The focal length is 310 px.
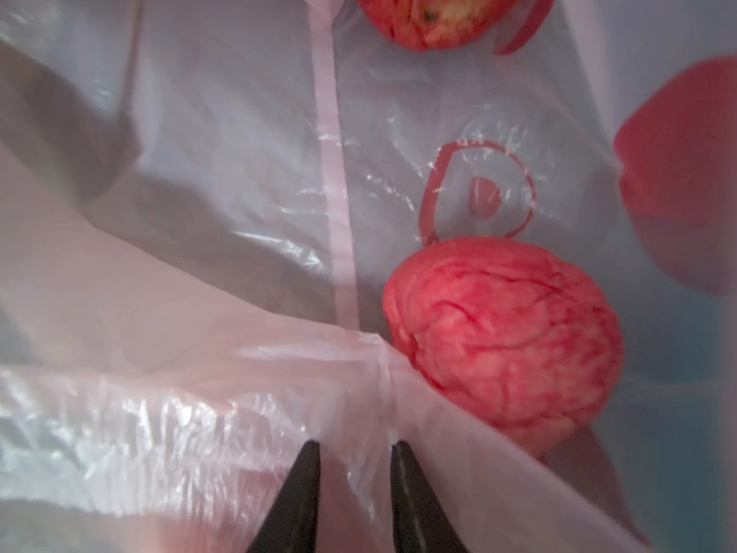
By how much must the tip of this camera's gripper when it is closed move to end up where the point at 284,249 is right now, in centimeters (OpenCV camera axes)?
(-3.5, -6.2, 3.4)

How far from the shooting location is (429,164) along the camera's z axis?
126 millimetres

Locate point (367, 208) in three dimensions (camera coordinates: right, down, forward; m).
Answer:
(0.000, -0.026, 0.127)

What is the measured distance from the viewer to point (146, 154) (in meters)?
0.127

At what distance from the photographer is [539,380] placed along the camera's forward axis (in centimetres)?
7.7

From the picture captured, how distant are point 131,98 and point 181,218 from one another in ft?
0.160

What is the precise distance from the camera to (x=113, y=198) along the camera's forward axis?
129mm

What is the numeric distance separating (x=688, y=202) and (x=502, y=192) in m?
0.074

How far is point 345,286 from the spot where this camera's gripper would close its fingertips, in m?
0.059

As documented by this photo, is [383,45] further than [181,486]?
Yes

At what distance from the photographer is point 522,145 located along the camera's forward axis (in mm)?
124

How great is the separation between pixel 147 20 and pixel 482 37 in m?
0.134

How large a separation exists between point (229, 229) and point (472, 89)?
0.112 metres

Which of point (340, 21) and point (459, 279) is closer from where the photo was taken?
point (459, 279)

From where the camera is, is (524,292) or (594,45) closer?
(524,292)

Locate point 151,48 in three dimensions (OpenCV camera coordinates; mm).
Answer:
(-88, -86, 125)

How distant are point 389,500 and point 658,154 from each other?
155mm

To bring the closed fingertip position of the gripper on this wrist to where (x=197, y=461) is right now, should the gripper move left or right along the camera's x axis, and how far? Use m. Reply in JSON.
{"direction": "left", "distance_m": 0.050}

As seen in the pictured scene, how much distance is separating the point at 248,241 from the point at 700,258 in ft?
0.607

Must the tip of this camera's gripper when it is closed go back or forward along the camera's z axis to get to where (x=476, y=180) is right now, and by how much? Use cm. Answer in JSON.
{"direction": "forward", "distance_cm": 3.1}

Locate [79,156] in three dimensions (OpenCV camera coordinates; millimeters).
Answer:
(-120, -46, 127)

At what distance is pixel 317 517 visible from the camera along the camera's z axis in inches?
3.23

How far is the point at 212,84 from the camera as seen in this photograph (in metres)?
0.126

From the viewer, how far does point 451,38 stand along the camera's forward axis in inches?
4.34

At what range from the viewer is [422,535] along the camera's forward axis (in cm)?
6.0
